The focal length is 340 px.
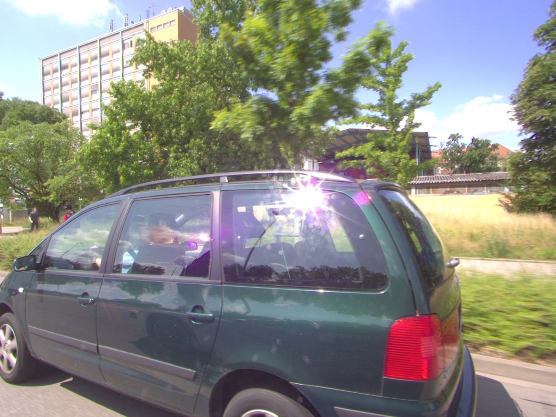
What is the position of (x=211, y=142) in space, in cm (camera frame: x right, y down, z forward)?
(-326, -309, 1662)

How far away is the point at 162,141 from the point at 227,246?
59.3 feet

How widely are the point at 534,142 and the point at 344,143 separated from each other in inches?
1329

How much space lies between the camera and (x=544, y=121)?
502 inches

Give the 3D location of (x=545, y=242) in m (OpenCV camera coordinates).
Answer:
(6.99, 0.86, 9.38)

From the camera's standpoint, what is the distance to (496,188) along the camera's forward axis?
22.1 m

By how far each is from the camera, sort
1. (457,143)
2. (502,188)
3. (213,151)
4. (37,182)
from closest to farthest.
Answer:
(213,151) < (502,188) < (37,182) < (457,143)

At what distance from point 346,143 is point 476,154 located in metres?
47.8

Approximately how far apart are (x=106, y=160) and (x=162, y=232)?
14019mm

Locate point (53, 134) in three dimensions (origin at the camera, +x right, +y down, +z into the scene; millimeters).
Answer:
(-15998, -5080, 23472)

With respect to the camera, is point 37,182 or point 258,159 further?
point 37,182

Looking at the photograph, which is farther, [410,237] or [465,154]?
[465,154]

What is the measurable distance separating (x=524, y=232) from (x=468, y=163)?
3251 inches

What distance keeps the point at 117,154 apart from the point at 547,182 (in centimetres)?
1737

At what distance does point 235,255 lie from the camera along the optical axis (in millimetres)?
3204

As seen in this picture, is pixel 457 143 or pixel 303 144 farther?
pixel 457 143

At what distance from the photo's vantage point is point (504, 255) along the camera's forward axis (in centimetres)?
910

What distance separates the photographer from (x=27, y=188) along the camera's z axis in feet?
94.3

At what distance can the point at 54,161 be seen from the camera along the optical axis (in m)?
24.3

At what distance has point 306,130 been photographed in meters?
4.79

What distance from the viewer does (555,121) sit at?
12212mm

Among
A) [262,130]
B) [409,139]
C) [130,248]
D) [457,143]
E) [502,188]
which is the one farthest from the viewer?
[457,143]

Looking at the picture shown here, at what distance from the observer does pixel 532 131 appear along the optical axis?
1283cm
